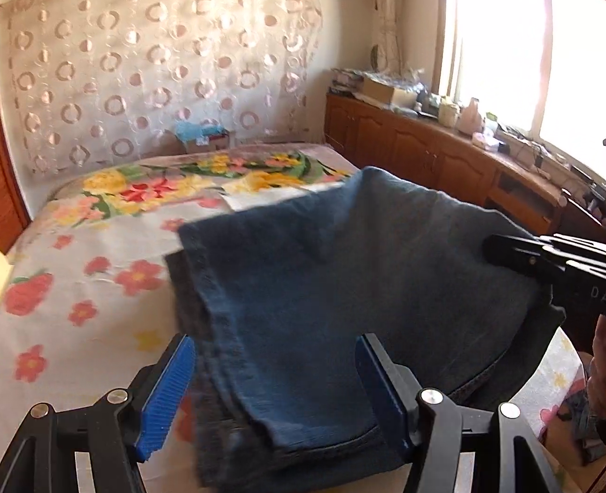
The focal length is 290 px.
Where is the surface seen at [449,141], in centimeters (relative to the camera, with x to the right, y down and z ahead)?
(77.0, -54.8, 129.7)

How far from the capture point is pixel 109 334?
0.211 m

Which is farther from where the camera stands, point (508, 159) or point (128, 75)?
point (128, 75)

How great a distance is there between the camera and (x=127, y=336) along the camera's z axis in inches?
8.40

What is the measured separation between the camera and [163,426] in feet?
0.221

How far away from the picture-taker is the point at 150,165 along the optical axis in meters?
1.174

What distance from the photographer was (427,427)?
61 mm

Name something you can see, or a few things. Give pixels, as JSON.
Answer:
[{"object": "folded blue jeans", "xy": [342, 281]}]

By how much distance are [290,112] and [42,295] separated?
83.16 inches

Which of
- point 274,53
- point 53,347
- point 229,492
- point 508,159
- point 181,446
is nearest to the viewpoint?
point 229,492

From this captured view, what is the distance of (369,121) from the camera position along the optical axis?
5.877 ft

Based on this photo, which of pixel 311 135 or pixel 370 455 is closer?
pixel 370 455

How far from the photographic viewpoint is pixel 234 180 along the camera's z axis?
1118 millimetres

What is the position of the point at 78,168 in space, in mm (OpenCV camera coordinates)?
(-1543, -587, 1520)

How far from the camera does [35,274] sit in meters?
0.247

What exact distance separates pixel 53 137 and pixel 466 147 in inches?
98.19

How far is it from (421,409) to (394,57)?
2284mm

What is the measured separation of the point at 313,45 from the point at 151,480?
2371 mm
